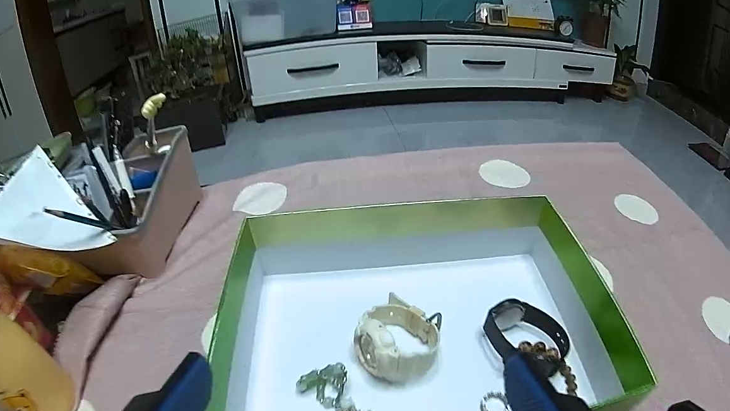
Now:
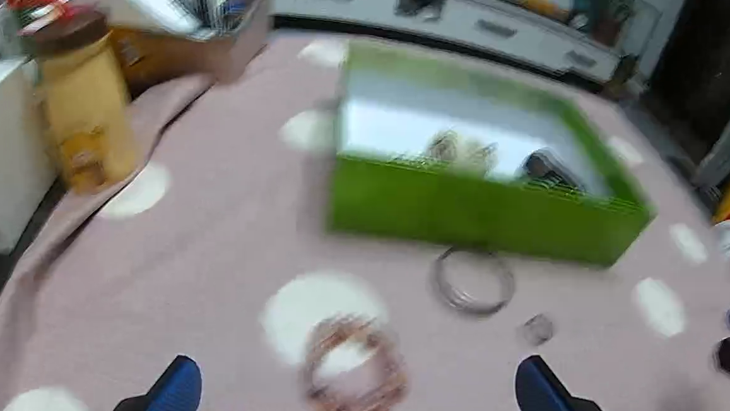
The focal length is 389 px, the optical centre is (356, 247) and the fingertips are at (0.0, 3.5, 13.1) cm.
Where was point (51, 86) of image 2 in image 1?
out of view
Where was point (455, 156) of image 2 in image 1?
[380, 355]
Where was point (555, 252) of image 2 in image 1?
out of view
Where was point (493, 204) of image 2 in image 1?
out of view
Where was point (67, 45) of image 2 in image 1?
out of view
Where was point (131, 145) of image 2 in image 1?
[63, 383]
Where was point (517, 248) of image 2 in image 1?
out of view
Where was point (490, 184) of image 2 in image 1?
out of view
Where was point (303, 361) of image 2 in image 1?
out of view
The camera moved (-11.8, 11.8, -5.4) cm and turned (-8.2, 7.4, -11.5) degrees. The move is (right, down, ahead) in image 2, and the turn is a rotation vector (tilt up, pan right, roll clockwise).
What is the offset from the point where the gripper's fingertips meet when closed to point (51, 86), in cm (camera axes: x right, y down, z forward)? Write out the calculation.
In image 1: out of view, so can't triangulate
Estimated depth: about 19.1 cm
Right of the camera: about -21.4 cm
Down from the camera: about -11.2 cm
From the fingertips = (right, down, depth) - fingertips = (-21.4, -11.2, 19.1) - (0.0, 3.5, 13.1) = (-21.4, -14.7, 6.0) cm
Would closing now pinch that exact spot? no
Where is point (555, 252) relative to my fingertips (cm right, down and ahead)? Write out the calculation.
In image 1: out of view, so can't triangulate
Estimated depth: about 29.9 cm
Right of the camera: about 16.9 cm
Down from the camera: about 0.5 cm
From the fingertips = (right, down, depth) - fingertips = (16.9, 0.5, 29.9) - (0.0, 3.5, 13.1) = (16.9, -3.0, 16.8) cm
Would closing now pinch that exact spot? no
